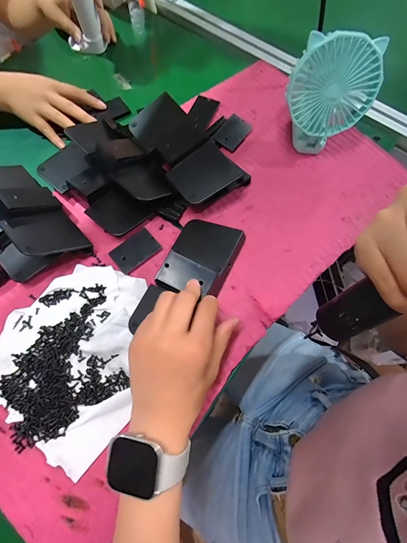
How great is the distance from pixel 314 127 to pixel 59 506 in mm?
502

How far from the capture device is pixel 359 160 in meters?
0.386

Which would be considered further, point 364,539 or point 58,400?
point 58,400

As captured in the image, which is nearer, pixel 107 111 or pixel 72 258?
pixel 72 258

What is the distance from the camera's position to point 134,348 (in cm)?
24.0

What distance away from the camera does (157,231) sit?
0.349m

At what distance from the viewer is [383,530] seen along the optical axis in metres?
0.188

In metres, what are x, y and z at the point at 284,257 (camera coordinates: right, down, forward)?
(0.100, -0.017, 0.339)

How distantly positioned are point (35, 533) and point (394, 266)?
367 millimetres

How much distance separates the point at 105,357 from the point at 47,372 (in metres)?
0.059

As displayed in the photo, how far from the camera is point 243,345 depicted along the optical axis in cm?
30.0

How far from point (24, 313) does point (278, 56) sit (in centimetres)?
54.9

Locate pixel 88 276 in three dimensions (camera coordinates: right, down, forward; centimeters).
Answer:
(-13.5, 0.6, 32.5)

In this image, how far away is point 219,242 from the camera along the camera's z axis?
32.8 centimetres

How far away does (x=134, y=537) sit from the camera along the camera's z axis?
0.207m

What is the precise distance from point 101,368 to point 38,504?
127 millimetres

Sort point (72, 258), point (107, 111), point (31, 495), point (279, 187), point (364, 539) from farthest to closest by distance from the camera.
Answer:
point (107, 111) > point (279, 187) > point (72, 258) > point (31, 495) > point (364, 539)

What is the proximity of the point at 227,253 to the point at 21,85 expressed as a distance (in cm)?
36.7

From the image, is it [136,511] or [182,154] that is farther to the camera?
[182,154]

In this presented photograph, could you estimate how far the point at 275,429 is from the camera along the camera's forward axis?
0.392 m

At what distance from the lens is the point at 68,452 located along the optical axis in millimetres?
264

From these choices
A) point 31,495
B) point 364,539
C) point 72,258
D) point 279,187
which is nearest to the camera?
point 364,539

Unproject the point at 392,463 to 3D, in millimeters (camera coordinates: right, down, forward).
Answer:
(147, 150, 212)
